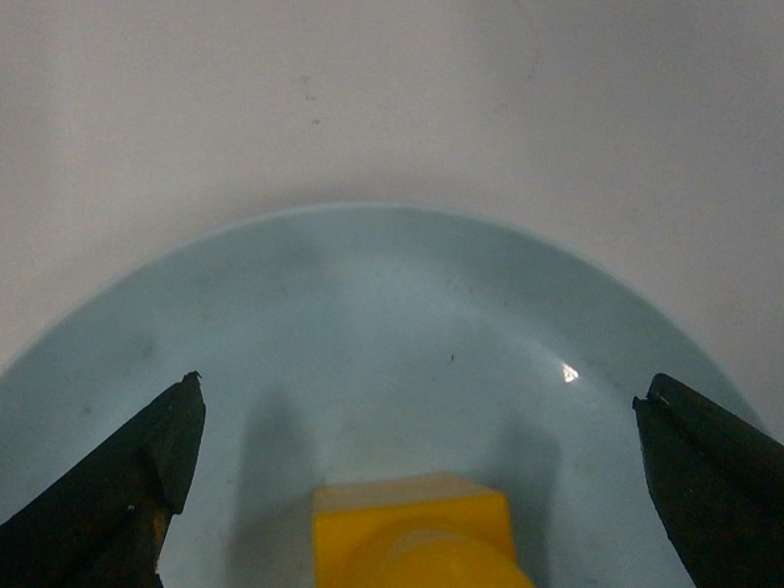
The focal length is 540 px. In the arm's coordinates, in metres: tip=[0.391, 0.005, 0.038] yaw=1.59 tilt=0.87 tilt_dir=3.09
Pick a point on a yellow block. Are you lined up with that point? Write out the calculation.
Yellow block: at (414, 535)
Going straight down, the gripper lands at: (401, 415)
Offset right in the image ≈ -0.004 m
Offset up in the image ≈ -0.021 m
Image right, in the arm's axes = (cos(yaw), sin(yaw)) = (cos(1.59), sin(1.59)) = (-0.019, 1.000)
Image up, in the arm's axes = (-sin(yaw), cos(yaw)) = (-1.000, -0.019)
Move = offset right * image right + offset up * image up = -0.004 * (-0.019, 1.000) + (-0.021) * (-1.000, -0.019) = (0.021, -0.004) m
New position = tip + move = (0.391, 0.005) + (0.021, -0.004) = (0.412, 0.001) m
Distance to move = sqrt(0.021^2 + (-0.004)^2) = 0.021 m
Lined up (within 0.02 m)? 0.021 >= 0.02, so no
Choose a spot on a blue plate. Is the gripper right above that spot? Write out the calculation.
Blue plate: at (374, 325)
Going straight down, the gripper lands at: (401, 415)
Offset right in the image ≈ -0.006 m
Offset up in the image ≈ 0.021 m
Image right, in the arm's axes = (cos(yaw), sin(yaw)) = (cos(1.59), sin(1.59)) = (-0.019, 1.000)
Image up, in the arm's axes = (-sin(yaw), cos(yaw)) = (-1.000, -0.019)
Move = offset right * image right + offset up * image up = -0.006 * (-0.019, 1.000) + 0.021 * (-1.000, -0.019) = (-0.021, -0.006) m
New position = tip + move = (0.391, 0.005) + (-0.021, -0.006) = (0.370, -0.001) m
Distance to move = sqrt((-0.021)^2 + (-0.006)^2) = 0.022 m
Lined up (within 0.02 m)? 0.022 >= 0.02, so no
